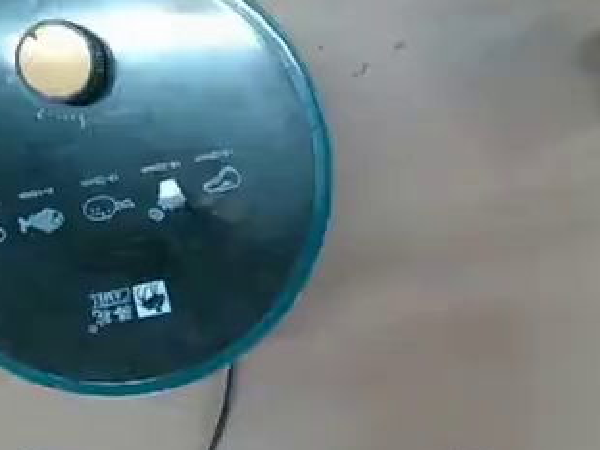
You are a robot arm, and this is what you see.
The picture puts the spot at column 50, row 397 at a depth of 630 millimeters.
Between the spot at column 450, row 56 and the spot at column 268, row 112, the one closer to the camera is the spot at column 268, row 112.
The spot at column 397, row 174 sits 601 millimeters from the camera.
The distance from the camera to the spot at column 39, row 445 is 636 millimeters.
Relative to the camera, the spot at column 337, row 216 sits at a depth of 606 millimeters.
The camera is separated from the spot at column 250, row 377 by 626 millimeters.
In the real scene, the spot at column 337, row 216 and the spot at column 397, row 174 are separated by 59 millimeters, point to point.
